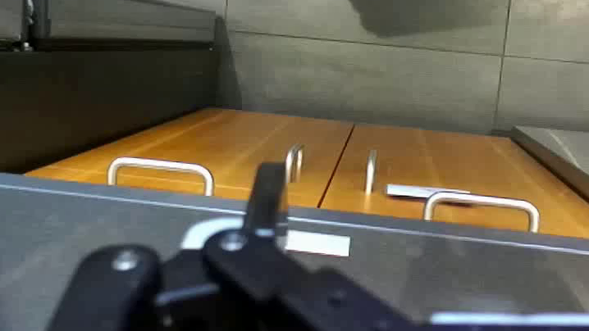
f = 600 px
between the spot at pixel (501, 25) and the spot at pixel (74, 47) which is further from camera
the spot at pixel (501, 25)
What depth does the camera see the counter seen at (4, 247) at in centimeters?
51.5cm
Find out if the spot at pixel (8, 251) is farther than 20cm from the camera
(Y/N)
Y
Estimate the camera's range to the spot at pixel (568, 201). (Unit: centimeters)
67.4cm
